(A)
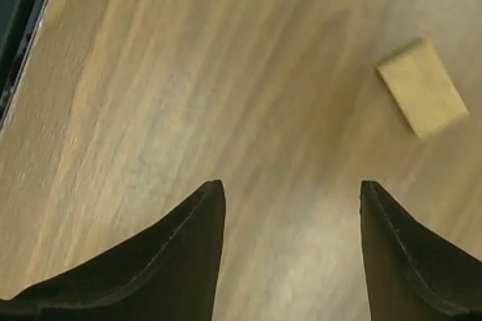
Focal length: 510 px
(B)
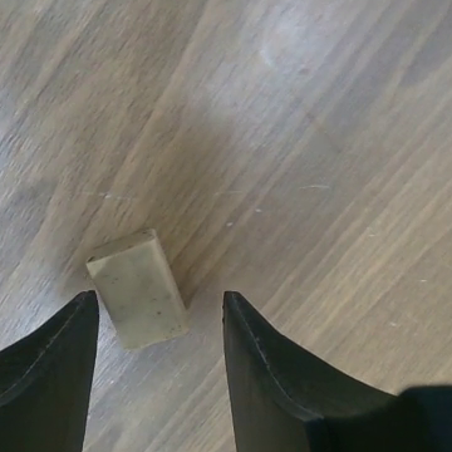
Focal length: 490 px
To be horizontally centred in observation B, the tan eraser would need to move right.
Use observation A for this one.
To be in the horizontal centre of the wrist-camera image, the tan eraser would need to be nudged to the left.
